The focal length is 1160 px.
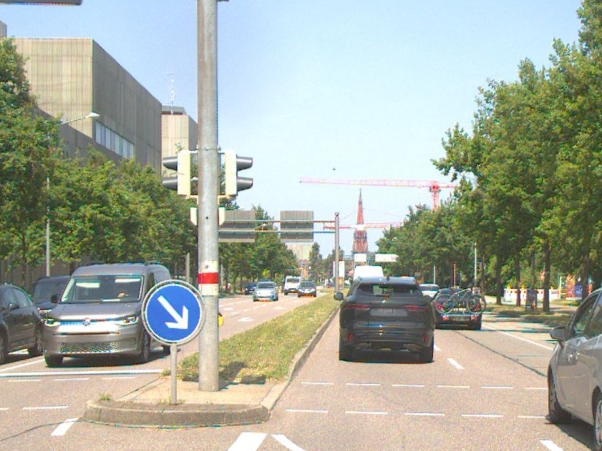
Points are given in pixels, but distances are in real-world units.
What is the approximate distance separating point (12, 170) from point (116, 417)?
35492 mm

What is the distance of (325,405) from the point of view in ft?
46.7

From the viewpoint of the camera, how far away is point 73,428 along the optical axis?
39.5ft

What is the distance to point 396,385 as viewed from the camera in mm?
17190

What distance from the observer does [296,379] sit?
1797cm

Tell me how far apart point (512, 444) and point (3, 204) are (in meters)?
43.3

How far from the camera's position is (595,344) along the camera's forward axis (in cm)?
994

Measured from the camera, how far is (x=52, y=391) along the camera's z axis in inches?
627

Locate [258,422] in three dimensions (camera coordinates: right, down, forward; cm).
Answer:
(-45, 201, 1231)

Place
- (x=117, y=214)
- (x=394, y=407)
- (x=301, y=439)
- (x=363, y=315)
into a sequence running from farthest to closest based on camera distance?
(x=117, y=214)
(x=363, y=315)
(x=394, y=407)
(x=301, y=439)

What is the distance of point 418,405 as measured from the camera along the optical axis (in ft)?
47.7

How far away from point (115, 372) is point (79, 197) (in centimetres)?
4864

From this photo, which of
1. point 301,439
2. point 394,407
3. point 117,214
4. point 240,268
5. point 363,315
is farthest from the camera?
point 117,214

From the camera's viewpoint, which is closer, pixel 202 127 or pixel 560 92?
pixel 202 127

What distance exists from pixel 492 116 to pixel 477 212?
38.8 m

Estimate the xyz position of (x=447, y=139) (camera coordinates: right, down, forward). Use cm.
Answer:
(762, -426, 5999)

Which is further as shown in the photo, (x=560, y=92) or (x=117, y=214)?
(x=117, y=214)

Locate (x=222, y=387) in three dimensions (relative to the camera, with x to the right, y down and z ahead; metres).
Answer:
(-1.08, 2.16, 16.30)

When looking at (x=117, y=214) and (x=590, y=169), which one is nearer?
(x=590, y=169)

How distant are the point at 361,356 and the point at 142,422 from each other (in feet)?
40.4

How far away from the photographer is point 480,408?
14312 millimetres

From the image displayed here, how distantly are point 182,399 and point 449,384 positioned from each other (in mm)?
5730

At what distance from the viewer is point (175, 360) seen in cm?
2128
